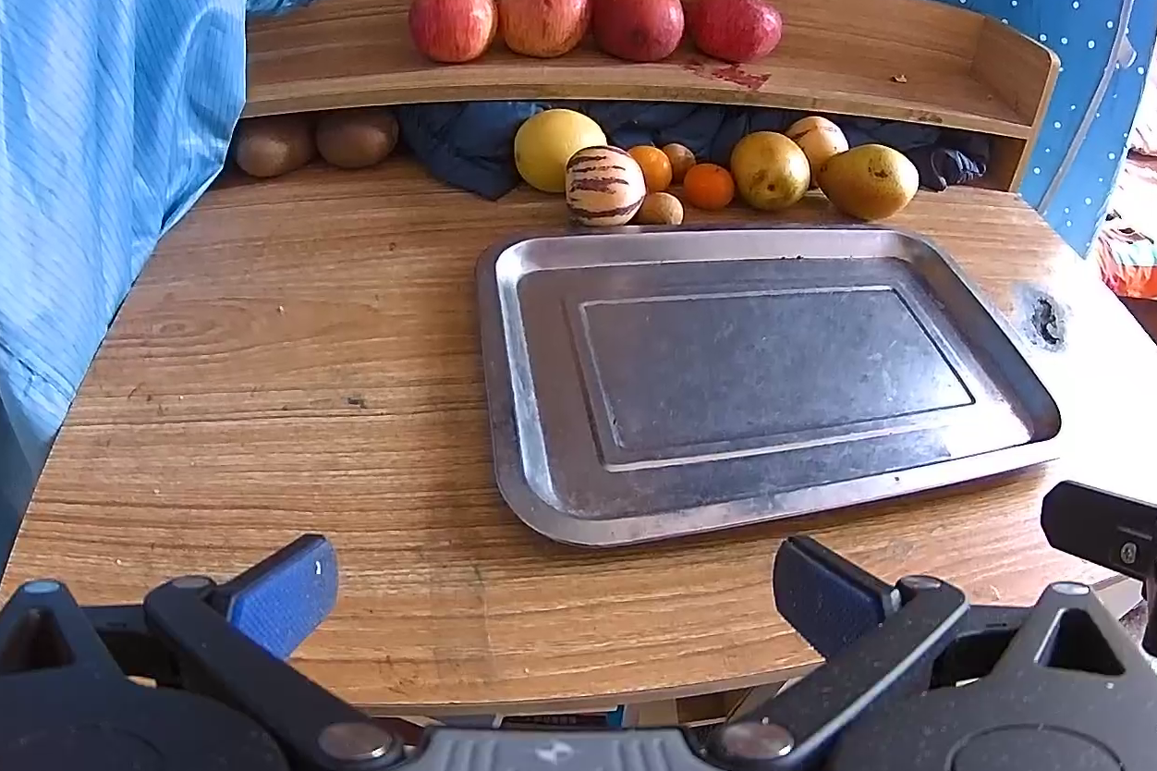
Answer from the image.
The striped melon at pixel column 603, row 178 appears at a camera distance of 37.4 cm.
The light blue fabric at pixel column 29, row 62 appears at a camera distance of 23.3 cm.
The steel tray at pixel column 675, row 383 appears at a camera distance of 32.3 cm.
